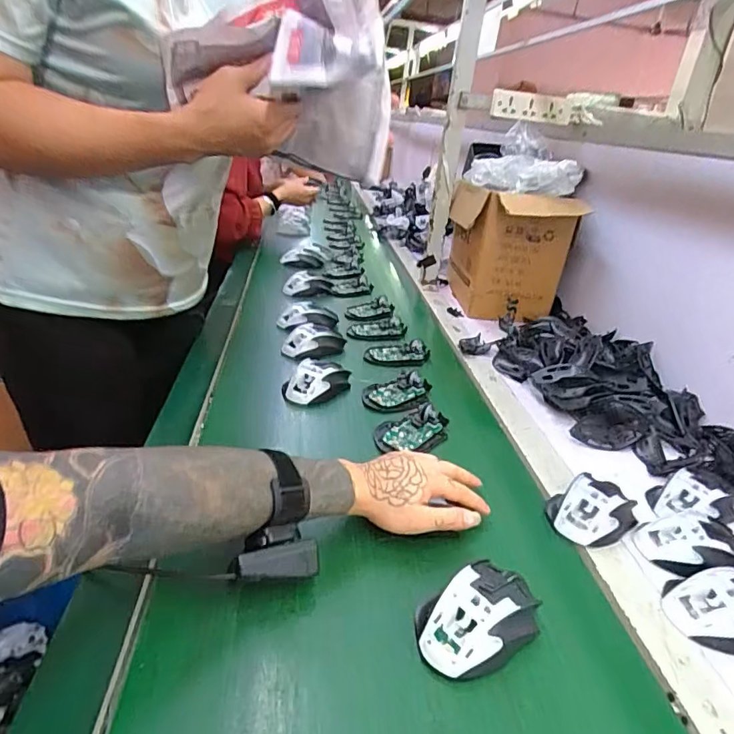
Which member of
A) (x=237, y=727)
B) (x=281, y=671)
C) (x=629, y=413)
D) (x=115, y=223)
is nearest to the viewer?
(x=237, y=727)

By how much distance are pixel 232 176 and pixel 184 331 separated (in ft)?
2.080

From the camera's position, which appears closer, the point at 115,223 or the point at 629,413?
the point at 115,223

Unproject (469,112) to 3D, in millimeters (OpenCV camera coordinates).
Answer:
(223, -553, 1114)

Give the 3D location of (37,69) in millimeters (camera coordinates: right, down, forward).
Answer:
(-337, -304, 524)

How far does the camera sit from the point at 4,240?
22.07 inches

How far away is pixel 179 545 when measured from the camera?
0.365m

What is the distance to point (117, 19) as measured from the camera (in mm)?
509

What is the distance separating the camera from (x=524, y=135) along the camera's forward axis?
1.152 metres

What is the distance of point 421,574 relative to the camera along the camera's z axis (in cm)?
47.9

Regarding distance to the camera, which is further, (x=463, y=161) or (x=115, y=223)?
(x=463, y=161)

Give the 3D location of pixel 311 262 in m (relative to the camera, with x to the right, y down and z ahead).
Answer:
(-0.139, -0.264, 1.296)

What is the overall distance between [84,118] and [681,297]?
2.805 feet

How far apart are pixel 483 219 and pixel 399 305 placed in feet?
0.814

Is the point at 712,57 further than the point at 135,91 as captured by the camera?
Yes

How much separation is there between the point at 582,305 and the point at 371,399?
1.856 ft

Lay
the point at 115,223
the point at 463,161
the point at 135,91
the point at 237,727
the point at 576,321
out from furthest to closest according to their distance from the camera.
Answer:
the point at 463,161, the point at 576,321, the point at 115,223, the point at 135,91, the point at 237,727

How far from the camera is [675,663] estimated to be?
1.362 feet

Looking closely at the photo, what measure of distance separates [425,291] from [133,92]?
2.702 feet

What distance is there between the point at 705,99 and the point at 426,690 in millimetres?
1336

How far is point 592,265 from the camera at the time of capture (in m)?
1.026

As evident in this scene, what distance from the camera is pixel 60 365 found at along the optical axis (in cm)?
65.3

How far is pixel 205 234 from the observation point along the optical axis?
70.5 centimetres
